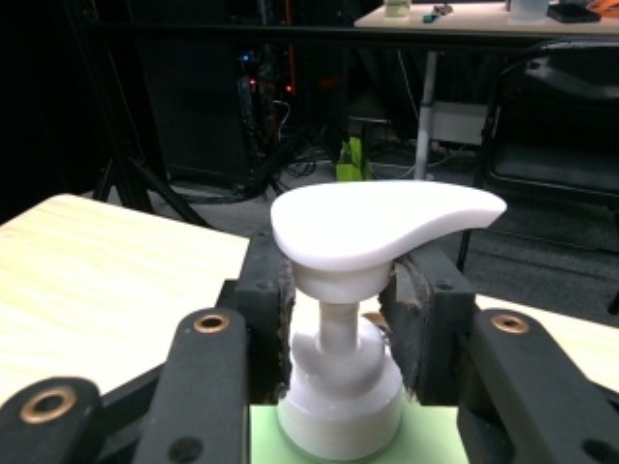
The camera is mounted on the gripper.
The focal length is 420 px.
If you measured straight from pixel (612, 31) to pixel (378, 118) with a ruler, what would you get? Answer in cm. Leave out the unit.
129

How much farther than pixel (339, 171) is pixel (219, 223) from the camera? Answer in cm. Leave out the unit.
26

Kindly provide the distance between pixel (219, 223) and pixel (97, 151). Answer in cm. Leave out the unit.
56

